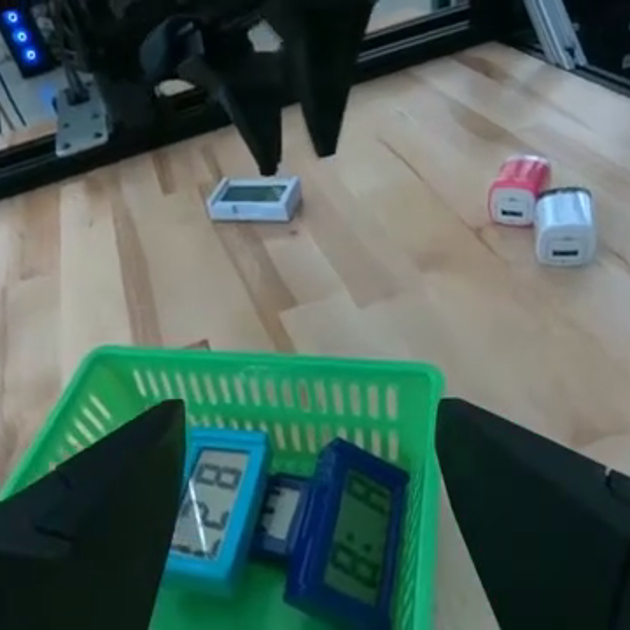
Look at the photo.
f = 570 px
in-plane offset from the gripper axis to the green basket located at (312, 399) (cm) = right by 0.9, down by 5.1
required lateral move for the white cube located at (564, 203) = right
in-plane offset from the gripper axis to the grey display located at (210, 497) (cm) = left by 3.0, down by 8.0
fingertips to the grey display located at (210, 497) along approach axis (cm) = 8.1
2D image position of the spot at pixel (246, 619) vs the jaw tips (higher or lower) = lower
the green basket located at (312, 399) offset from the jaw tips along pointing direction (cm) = 10.4
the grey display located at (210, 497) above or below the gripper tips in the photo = below
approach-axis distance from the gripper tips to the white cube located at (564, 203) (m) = 0.209
